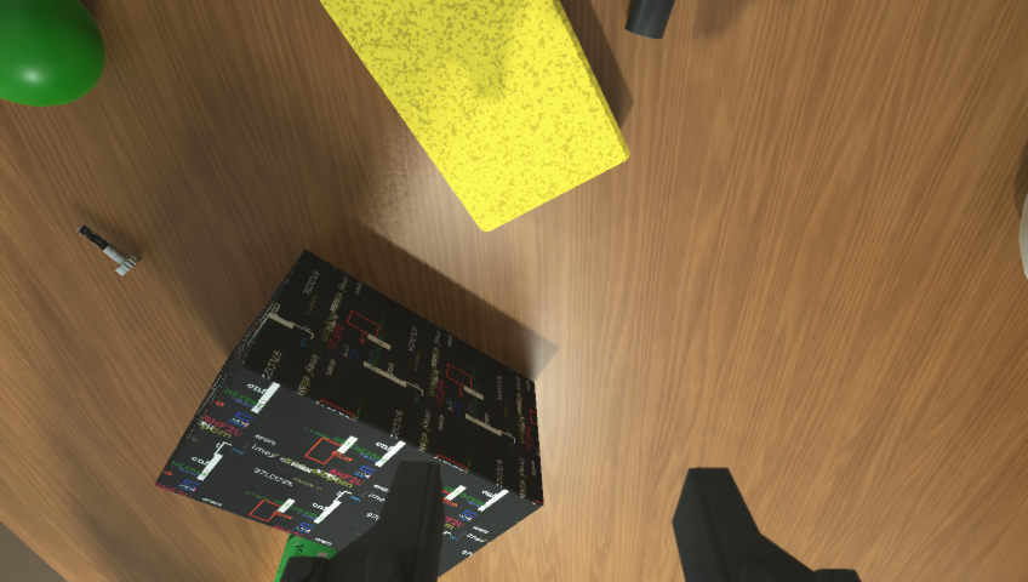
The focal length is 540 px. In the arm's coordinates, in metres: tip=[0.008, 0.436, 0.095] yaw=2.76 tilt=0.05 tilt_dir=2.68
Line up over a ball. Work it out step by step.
Ball: at (49, 51)
Where the gripper would land: (530, 202)
Offset right in the picture: about -0.157 m
Offset up in the picture: about 0.072 m
Picture right, in the arm's axes = (cos(yaw), sin(yaw)) = (cos(2.76), sin(2.76)) = (-0.928, 0.372)
Picture up, in the arm's axes = (-sin(yaw), cos(yaw)) = (-0.372, -0.928)
Move = offset right * picture right + offset up * picture up = -0.157 * (-0.928, 0.372) + 0.072 * (-0.372, -0.928) = (0.119, -0.125) m
Target = tip + move = (0.008, 0.436) + (0.119, -0.125) = (0.127, 0.311) m
Length of the move = sqrt(0.119^2 + (-0.125)^2) = 0.173 m
Lined up before the move (within 0.02 m)? 0.173 >= 0.02, so no
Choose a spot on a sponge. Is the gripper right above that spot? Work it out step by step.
Sponge: at (489, 96)
Where the gripper would land: (530, 202)
Offset right in the picture: about -0.018 m
Offset up in the picture: about 0.055 m
Picture right, in the arm's axes = (cos(yaw), sin(yaw)) = (cos(2.76), sin(2.76)) = (-0.928, 0.372)
Picture up, in the arm's axes = (-sin(yaw), cos(yaw)) = (-0.372, -0.928)
Move = offset right * picture right + offset up * picture up = -0.018 * (-0.928, 0.372) + 0.055 * (-0.372, -0.928) = (-0.004, -0.058) m
Target = tip + move = (0.008, 0.436) + (-0.004, -0.058) = (0.004, 0.378) m
Length of the move = sqrt((-0.004)^2 + (-0.058)^2) = 0.058 m
Lined up (within 0.02 m)? 0.058 >= 0.02, so no
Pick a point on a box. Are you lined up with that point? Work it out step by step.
Box: at (358, 416)
Where the gripper would land: (530, 202)
Offset right in the picture: about -0.070 m
Offset up in the picture: about -0.053 m
Picture right, in the arm's axes = (cos(yaw), sin(yaw)) = (cos(2.76), sin(2.76)) = (-0.928, 0.372)
Picture up, in the arm's axes = (-sin(yaw), cos(yaw)) = (-0.372, -0.928)
Move = offset right * picture right + offset up * picture up = -0.070 * (-0.928, 0.372) + (-0.053) * (-0.372, -0.928) = (0.085, 0.023) m
Target = tip + move = (0.008, 0.436) + (0.085, 0.023) = (0.093, 0.459) m
Length of the move = sqrt(0.085^2 + 0.023^2) = 0.088 m
Lined up (within 0.02 m)? 0.088 >= 0.02, so no
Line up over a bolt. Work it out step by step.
Bolt: at (112, 251)
Where the gripper would land: (530, 202)
Offset right in the picture: about -0.191 m
Offset up in the picture: about -0.021 m
Picture right, in the arm's axes = (cos(yaw), sin(yaw)) = (cos(2.76), sin(2.76)) = (-0.928, 0.372)
Picture up, in the arm's axes = (-sin(yaw), cos(yaw)) = (-0.372, -0.928)
Move = offset right * picture right + offset up * picture up = -0.191 * (-0.928, 0.372) + (-0.021) * (-0.372, -0.928) = (0.185, -0.052) m
Target = tip + move = (0.008, 0.436) + (0.185, -0.052) = (0.193, 0.384) m
Length of the move = sqrt(0.185^2 + (-0.052)^2) = 0.192 m
Lined up before the move (within 0.02 m)? 0.192 >= 0.02, so no
